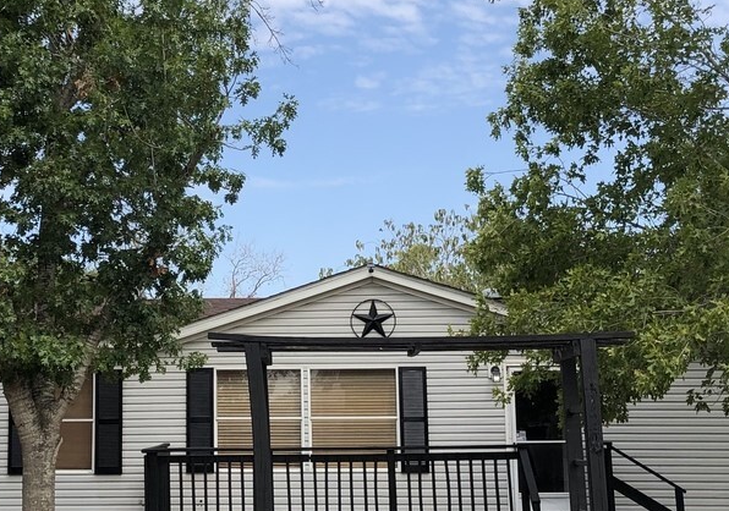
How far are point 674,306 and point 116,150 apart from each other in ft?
18.7

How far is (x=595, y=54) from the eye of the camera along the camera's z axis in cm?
1347

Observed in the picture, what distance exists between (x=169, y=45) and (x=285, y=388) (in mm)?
5881

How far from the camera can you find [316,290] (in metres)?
17.2

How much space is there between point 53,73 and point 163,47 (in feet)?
3.83

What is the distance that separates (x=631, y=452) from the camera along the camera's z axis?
1763 cm

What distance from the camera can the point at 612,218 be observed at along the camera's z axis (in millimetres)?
13689

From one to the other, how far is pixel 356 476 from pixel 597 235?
207 inches

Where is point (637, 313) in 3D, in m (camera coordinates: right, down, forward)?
(2.51, 0.53, 12.38)

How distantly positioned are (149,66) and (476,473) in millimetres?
6914

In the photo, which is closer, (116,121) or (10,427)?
(116,121)

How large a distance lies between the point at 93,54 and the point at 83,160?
124cm

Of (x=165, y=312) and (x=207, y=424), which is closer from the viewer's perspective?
(x=165, y=312)

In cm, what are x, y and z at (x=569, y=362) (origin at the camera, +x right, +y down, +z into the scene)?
(136, 71, 890)

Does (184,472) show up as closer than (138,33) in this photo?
No

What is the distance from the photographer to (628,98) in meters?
13.4

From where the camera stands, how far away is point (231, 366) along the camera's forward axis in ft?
56.8

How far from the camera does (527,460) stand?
48.1ft

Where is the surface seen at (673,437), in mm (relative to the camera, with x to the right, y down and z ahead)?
(4035, 2386, 17734)

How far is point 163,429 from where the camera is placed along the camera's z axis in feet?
56.5

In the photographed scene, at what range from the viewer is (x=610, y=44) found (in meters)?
13.4
